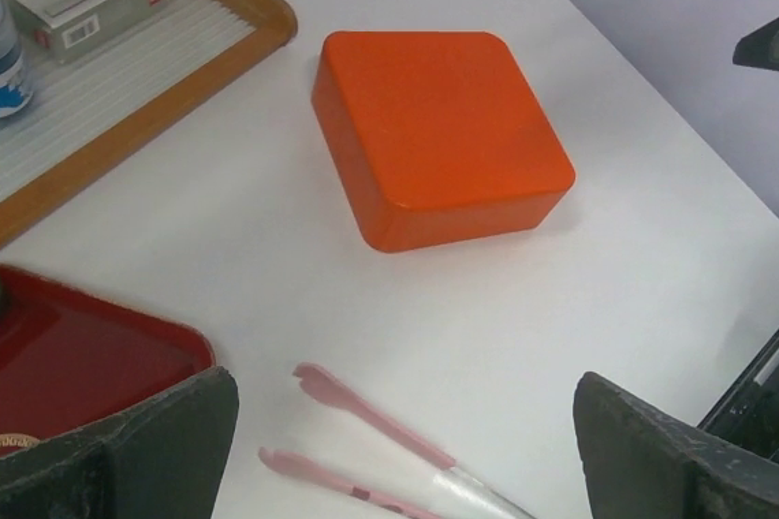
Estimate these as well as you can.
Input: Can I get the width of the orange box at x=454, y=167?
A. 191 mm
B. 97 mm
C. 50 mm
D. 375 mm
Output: A
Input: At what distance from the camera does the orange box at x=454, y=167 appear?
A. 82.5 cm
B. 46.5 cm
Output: B
